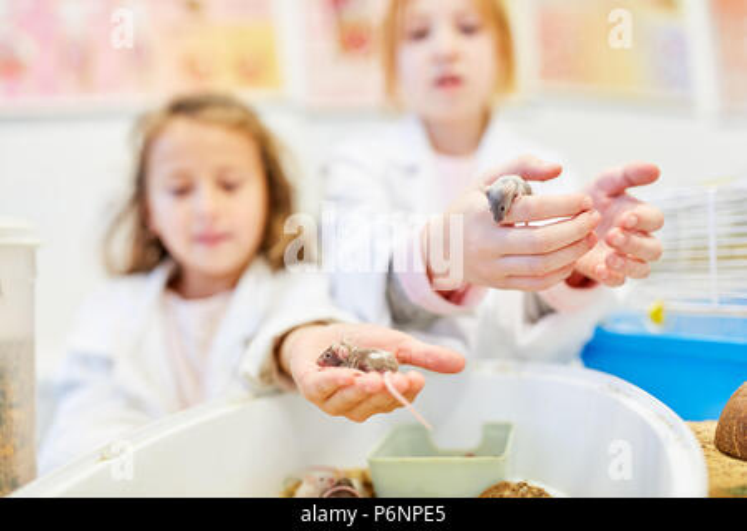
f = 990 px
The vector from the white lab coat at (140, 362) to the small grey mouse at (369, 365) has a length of 50.3 cm.
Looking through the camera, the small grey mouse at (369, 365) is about 66.4 cm away.
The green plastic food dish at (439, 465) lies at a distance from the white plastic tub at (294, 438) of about 15.2 cm.
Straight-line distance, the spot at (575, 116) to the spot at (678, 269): 66.8 cm.
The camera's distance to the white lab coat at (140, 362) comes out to 109.5 cm.
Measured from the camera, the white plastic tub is 85.0 cm away.
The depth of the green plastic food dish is 75.5 cm.
